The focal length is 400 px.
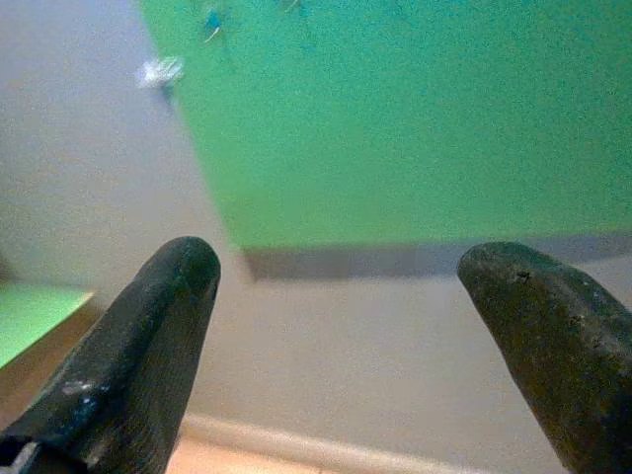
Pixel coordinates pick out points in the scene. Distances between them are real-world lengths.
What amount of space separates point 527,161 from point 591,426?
1.266ft

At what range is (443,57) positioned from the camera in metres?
0.373

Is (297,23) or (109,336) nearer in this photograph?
(109,336)

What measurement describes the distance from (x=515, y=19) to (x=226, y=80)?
0.294m

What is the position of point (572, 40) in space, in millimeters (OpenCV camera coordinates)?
(217, -163, 337)

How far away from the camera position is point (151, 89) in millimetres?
496

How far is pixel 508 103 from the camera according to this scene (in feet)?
1.232

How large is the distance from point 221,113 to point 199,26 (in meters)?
0.093

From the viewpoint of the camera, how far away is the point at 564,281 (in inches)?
2.95

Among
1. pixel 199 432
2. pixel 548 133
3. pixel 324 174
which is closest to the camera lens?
pixel 548 133

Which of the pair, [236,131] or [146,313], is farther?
[236,131]

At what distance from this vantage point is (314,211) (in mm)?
500

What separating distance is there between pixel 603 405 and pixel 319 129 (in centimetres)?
41.0

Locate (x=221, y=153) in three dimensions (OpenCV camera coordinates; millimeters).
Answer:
(-118, -100, 500)

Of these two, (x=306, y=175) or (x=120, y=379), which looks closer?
(x=120, y=379)

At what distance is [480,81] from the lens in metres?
0.373

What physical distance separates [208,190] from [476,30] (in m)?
0.363

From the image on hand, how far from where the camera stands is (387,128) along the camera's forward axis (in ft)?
1.382

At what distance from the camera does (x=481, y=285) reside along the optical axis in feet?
0.309

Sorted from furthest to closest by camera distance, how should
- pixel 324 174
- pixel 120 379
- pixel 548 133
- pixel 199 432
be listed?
pixel 199 432 > pixel 324 174 > pixel 548 133 > pixel 120 379

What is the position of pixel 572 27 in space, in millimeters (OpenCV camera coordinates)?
(214, -172, 332)

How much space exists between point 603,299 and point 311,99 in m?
0.397

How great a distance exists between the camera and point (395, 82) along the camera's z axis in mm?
397
